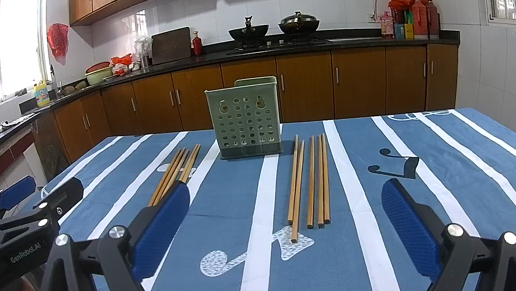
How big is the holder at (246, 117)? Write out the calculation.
True size: about 15.8 cm
Opposite edges: (240, 79), (248, 157)
Apparent size = sqrt((248 - 240)^2 + (157 - 79)^2) = 78 px
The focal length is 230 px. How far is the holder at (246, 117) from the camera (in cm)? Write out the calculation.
Distance from the camera = focal length * true size / apparent size = 230 * 15.8 / 78 = 46.6 cm
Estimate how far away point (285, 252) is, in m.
0.233
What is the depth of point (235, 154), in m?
0.457
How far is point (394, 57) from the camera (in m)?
1.545
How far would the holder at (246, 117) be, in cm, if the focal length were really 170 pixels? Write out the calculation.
Distance from the camera = focal length * true size / apparent size = 170 * 15.8 / 78 = 34.4 cm
